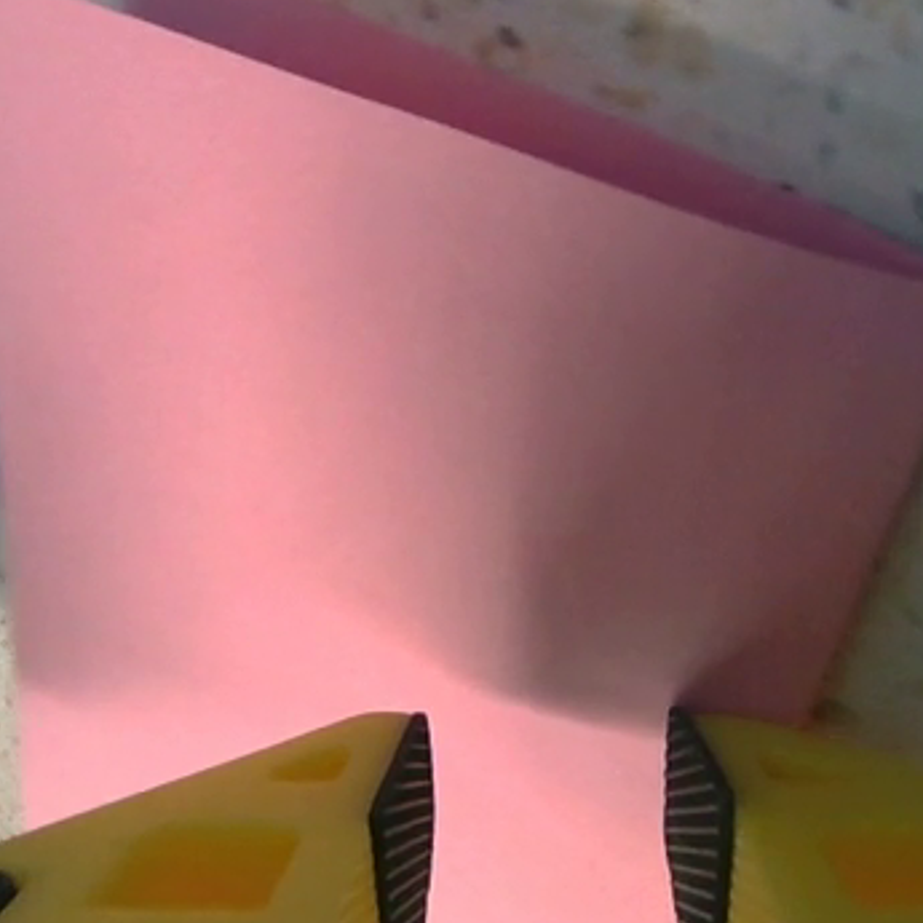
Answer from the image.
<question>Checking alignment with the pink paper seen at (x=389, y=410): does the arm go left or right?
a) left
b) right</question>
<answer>a</answer>
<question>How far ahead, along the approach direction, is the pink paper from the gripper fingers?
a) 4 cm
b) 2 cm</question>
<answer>b</answer>
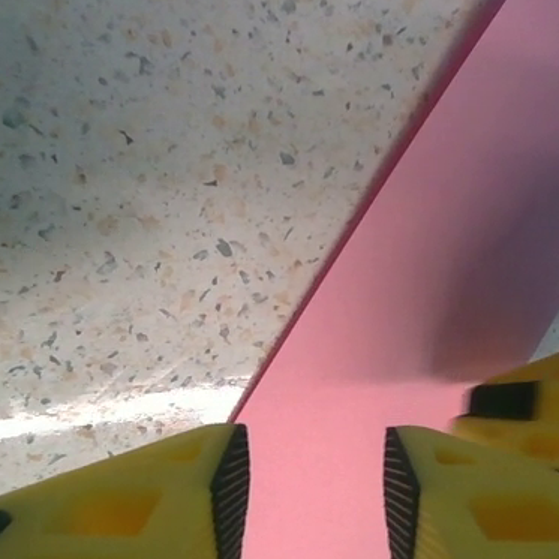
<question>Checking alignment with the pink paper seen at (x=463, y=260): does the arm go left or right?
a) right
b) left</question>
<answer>a</answer>
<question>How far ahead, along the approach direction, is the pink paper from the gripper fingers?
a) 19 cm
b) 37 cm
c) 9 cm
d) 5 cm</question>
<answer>c</answer>
